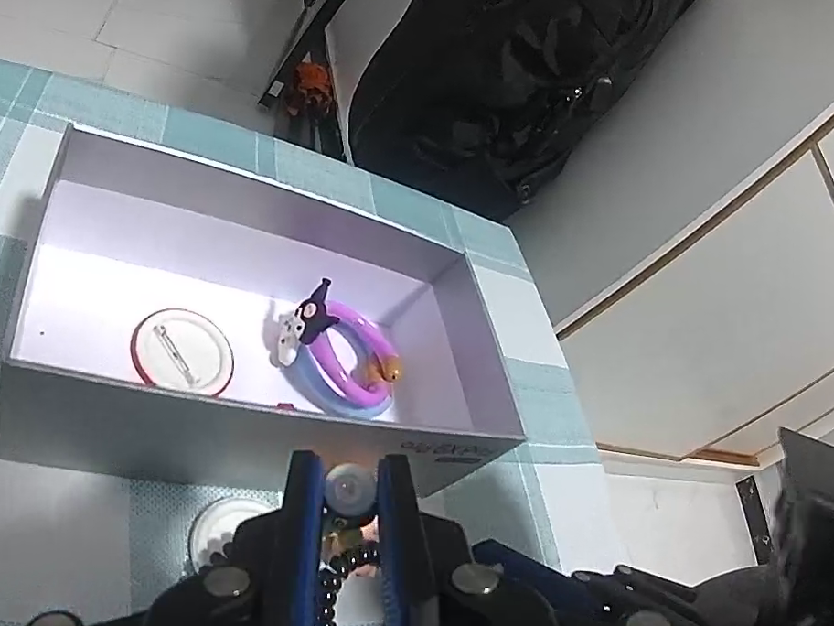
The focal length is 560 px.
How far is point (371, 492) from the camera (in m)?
0.113
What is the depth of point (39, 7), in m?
0.928
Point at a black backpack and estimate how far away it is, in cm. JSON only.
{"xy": [475, 102], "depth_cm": 51.1}
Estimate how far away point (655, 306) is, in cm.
54.6
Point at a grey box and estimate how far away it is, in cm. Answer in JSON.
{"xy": [144, 230], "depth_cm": 21.4}
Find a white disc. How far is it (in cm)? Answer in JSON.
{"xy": [180, 350], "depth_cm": 21.7}
